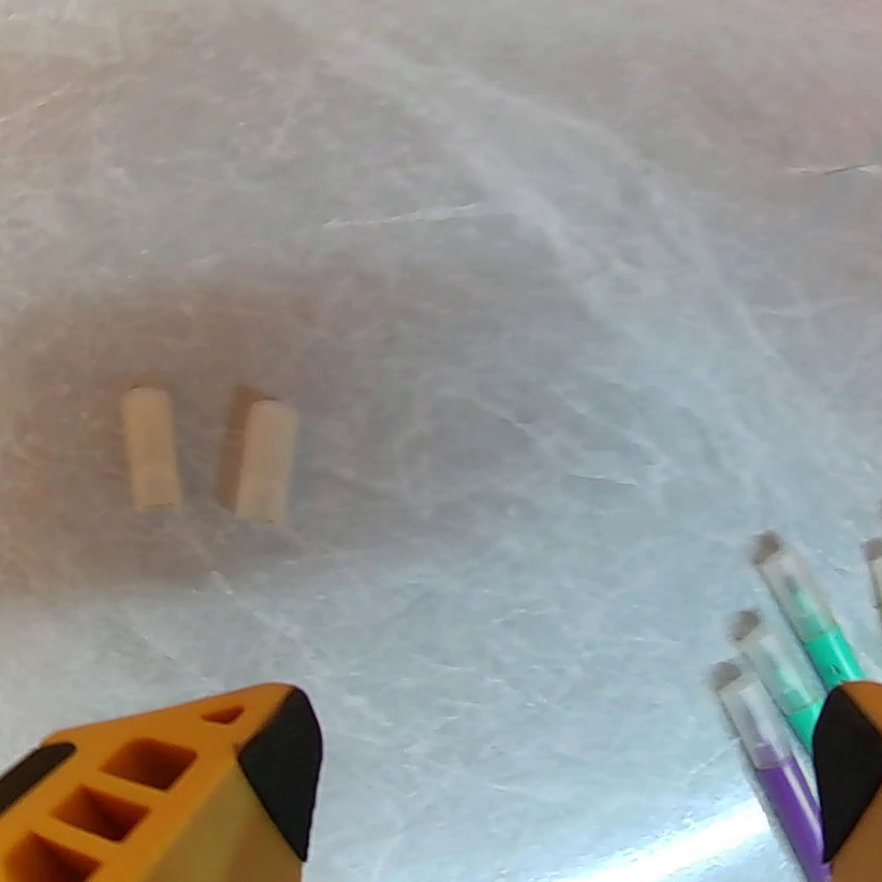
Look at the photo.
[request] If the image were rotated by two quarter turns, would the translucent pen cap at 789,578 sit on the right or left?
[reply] Left
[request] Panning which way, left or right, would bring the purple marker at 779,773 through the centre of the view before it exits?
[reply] Right
